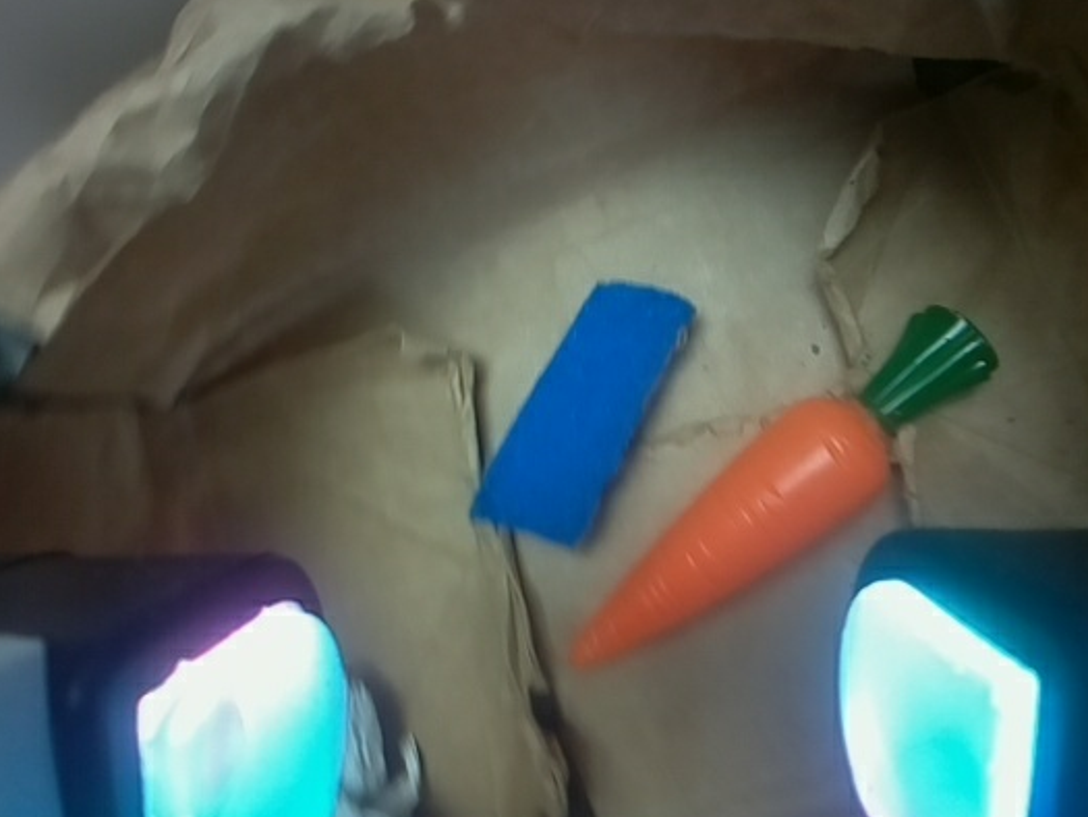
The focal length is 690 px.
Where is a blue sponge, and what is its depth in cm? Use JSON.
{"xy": [558, 459], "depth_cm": 16.9}
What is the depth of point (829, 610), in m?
0.171
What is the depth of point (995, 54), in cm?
11.4
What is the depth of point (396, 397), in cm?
19.6
